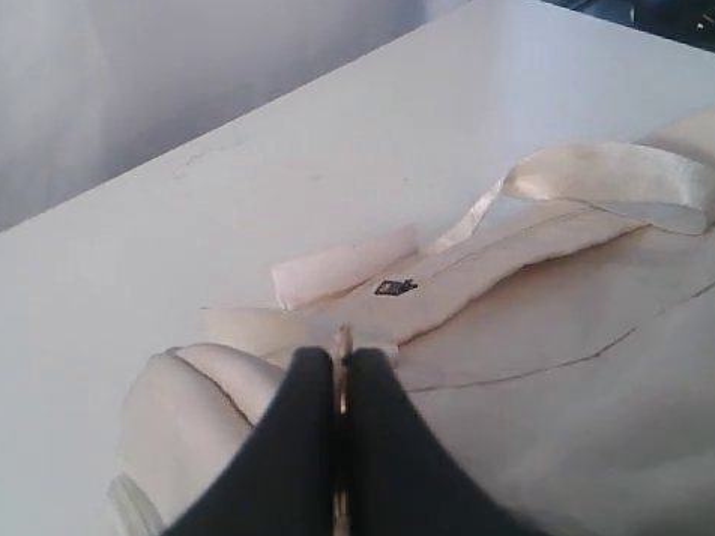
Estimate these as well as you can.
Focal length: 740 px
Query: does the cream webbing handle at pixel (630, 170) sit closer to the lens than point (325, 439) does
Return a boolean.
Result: false
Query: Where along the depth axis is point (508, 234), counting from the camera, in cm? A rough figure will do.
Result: ~46 cm
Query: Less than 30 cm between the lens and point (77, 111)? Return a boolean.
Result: false
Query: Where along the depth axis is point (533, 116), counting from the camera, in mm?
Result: ~666 mm
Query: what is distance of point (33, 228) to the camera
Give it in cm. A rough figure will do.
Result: ~59 cm
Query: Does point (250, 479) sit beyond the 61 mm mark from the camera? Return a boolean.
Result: true
